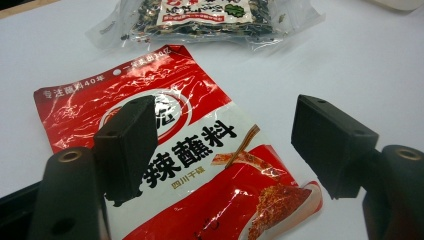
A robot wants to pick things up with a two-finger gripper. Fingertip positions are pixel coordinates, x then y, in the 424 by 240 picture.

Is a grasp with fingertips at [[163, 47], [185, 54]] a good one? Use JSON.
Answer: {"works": false, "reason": "slips"}

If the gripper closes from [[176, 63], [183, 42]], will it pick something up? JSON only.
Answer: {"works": true}

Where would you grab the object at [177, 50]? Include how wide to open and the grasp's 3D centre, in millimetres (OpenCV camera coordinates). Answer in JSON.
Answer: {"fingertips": [[172, 59], [179, 43]], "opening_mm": 27, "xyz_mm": [-40, -78, 244]}

